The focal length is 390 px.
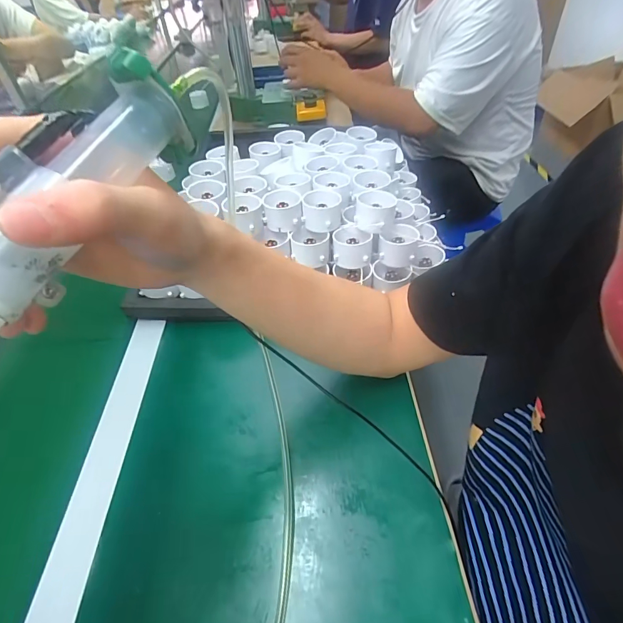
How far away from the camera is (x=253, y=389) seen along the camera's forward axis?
1.377ft

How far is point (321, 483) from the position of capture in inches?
14.38

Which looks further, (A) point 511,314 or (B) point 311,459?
(B) point 311,459

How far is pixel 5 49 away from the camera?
169.0 cm

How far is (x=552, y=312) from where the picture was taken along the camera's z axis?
27.7cm

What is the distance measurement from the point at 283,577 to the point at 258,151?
556 millimetres

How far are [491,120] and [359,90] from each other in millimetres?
343

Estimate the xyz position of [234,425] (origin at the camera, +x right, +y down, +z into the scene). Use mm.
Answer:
(-81, 119, 411)

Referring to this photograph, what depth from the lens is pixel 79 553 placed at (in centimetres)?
33.7

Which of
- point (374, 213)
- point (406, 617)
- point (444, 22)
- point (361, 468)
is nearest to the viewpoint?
point (406, 617)

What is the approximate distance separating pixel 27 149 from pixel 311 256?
14.31 inches

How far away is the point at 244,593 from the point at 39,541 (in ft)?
0.858

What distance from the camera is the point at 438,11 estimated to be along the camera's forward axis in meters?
0.864

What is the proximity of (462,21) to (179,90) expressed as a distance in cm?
86.6

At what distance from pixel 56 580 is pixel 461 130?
1041 mm

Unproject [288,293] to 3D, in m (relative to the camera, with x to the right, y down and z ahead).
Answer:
(-0.017, -0.014, 0.295)

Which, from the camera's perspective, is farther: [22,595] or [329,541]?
[22,595]

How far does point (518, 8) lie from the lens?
79.7 cm

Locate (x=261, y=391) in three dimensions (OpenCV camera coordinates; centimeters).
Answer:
(-5.3, 8.4, 41.4)

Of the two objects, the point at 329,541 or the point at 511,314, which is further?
the point at 329,541

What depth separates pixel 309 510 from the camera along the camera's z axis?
0.347 meters

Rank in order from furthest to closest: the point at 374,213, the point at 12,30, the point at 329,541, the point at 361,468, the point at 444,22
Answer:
1. the point at 12,30
2. the point at 444,22
3. the point at 374,213
4. the point at 361,468
5. the point at 329,541

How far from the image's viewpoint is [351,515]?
0.341 meters
